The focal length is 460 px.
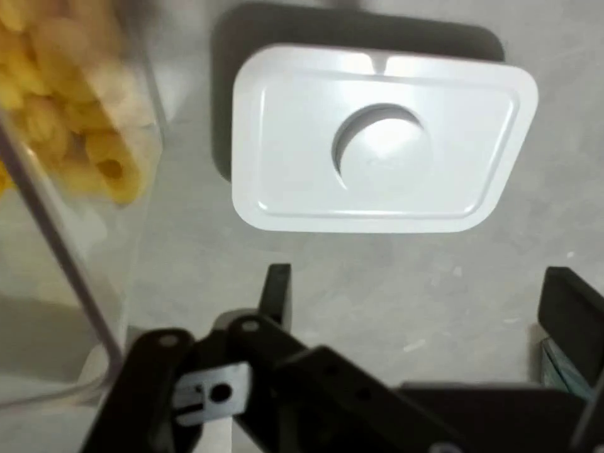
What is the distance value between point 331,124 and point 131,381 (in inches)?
7.62

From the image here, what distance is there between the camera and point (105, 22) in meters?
0.209

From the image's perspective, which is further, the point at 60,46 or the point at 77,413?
the point at 77,413

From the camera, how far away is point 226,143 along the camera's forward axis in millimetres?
271

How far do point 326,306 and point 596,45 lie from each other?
0.249 metres

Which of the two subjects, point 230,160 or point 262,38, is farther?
point 230,160

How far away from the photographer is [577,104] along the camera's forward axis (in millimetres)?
277

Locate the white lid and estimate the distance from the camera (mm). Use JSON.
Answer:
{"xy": [377, 151], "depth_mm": 254}

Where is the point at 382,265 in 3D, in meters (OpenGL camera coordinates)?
(0.061, -0.030, -0.342)

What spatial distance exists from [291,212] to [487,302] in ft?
0.645

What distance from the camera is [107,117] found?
20.9 centimetres

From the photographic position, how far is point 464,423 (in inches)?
3.27

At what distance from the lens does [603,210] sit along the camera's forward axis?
1.095ft

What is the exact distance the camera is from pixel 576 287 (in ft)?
0.440

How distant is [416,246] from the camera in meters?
0.334

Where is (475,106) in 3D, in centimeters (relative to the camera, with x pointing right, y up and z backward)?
(9.5, 6.6, -24.8)

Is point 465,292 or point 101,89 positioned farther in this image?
point 465,292

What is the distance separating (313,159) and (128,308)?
0.175 meters
